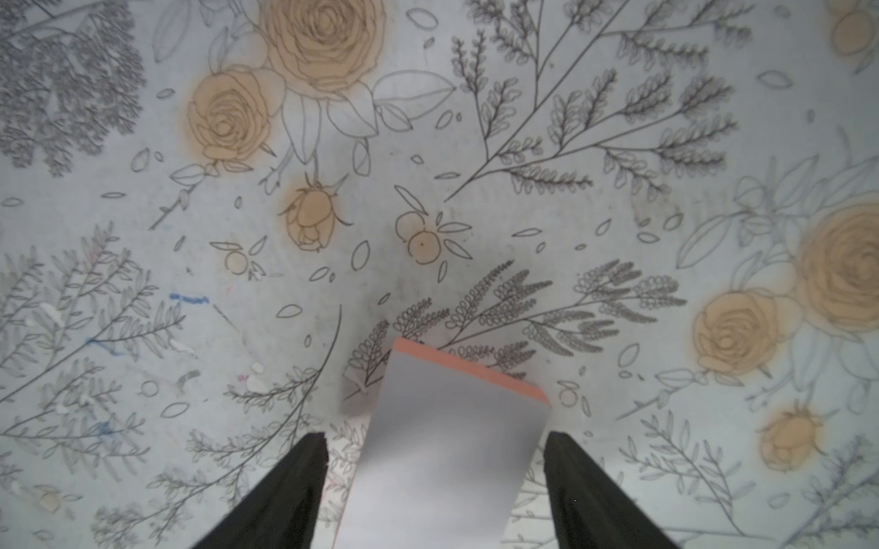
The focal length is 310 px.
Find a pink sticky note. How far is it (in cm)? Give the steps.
Location: (459, 420)
Edges: (364, 442), (519, 489)
Size in the image = sqrt((519 - 364)**2 + (489 - 442)**2) = 162 px
Real size ~ 5.2 cm
Distance from the camera = focal length * real size / size in the image = 310 * 5.2 / 162 = 10.0 cm
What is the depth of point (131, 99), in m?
0.102
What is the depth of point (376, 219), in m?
0.102
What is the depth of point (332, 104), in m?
0.099
